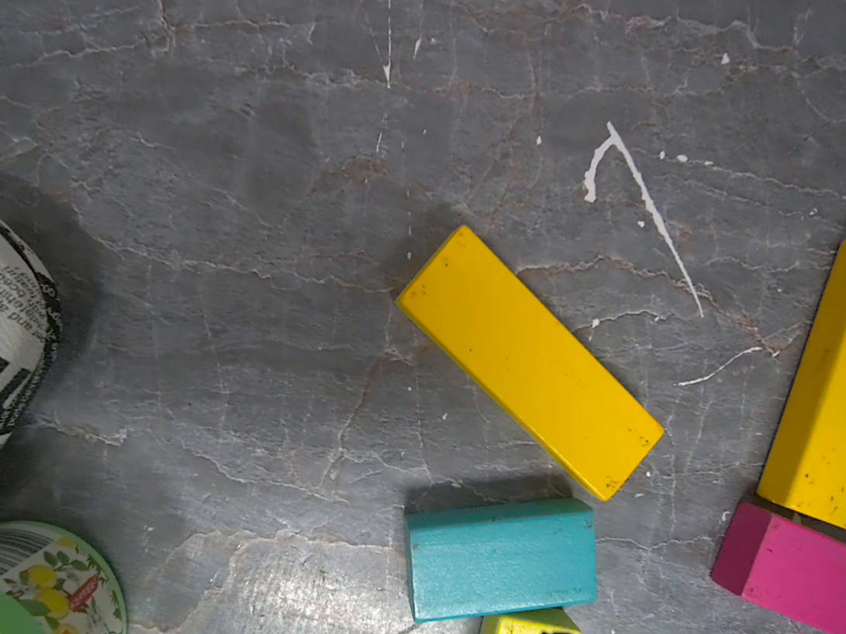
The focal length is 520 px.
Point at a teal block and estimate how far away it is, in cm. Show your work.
Location: (496, 559)
Endpoints: (410, 568), (595, 550)
Size in pixels = √((595 − 410)² + (568 − 550)²) = 186 px
True size ≈ 6.0 cm
Depth = focal length × true size / size in pixels = 520 × 6.0 / 186 = 16.8 cm
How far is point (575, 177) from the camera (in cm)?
17.6
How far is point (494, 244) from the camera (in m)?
0.17
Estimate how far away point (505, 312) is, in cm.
16.3
